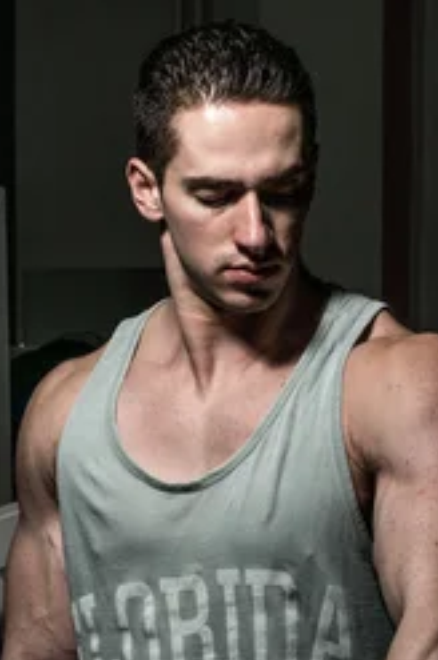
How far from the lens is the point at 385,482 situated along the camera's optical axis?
1729mm

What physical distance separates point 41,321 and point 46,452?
348 centimetres

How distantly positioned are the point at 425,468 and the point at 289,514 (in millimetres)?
132

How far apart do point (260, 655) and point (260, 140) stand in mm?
455

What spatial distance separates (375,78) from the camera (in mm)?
4998

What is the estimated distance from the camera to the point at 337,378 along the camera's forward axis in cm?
179

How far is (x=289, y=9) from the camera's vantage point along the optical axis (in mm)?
5056

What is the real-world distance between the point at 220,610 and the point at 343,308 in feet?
0.99

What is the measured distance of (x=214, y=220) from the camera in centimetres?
179

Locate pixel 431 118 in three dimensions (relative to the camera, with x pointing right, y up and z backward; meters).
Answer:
(0.55, 0.54, -5.28)

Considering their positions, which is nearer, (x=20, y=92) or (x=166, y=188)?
(x=166, y=188)

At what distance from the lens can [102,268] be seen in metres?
5.38

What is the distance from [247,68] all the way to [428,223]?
347 cm

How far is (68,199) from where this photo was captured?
5455 millimetres

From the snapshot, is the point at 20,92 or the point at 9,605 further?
the point at 20,92

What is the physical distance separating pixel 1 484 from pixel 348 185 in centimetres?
244

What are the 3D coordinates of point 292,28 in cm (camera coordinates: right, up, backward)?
(18, 74, -506)

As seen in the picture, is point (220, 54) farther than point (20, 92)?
No

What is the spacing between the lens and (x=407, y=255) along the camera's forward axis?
17.0ft

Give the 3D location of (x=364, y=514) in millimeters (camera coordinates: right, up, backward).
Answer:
(128, -161, -1777)

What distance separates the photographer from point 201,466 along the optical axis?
5.99 ft
